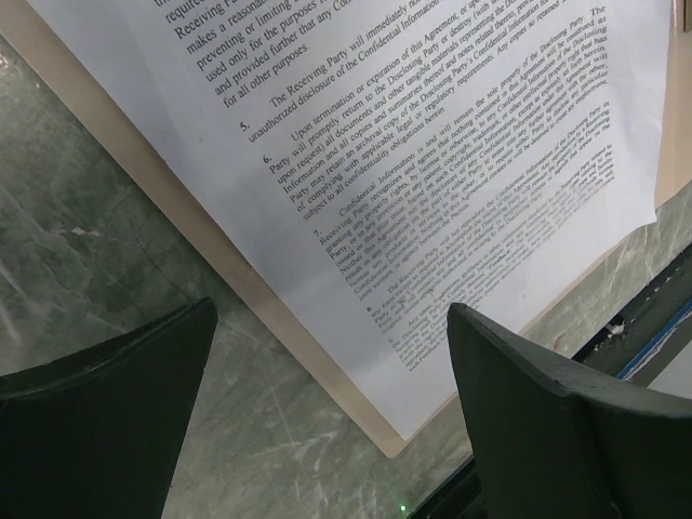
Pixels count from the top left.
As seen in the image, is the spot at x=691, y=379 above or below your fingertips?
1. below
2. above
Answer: 1
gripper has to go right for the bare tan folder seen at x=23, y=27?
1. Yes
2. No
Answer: 2
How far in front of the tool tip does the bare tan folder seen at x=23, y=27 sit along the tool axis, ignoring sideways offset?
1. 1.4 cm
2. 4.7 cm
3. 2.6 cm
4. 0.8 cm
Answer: 3
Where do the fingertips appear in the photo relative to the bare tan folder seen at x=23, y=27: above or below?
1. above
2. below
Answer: 2
